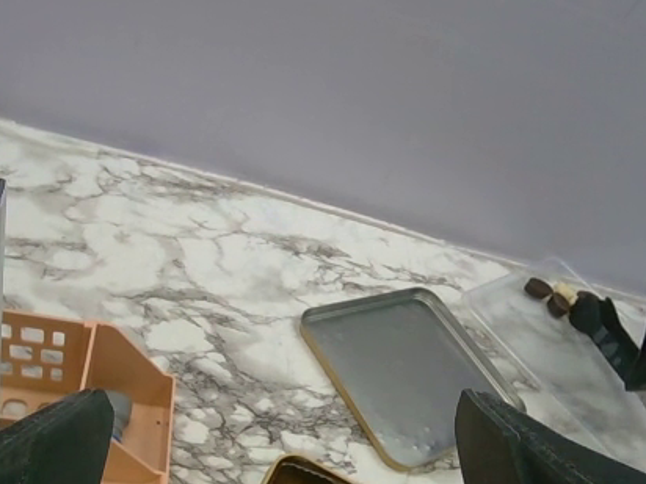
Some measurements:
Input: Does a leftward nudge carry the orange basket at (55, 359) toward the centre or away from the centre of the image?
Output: away from the centre
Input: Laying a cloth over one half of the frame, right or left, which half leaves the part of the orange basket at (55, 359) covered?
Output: left
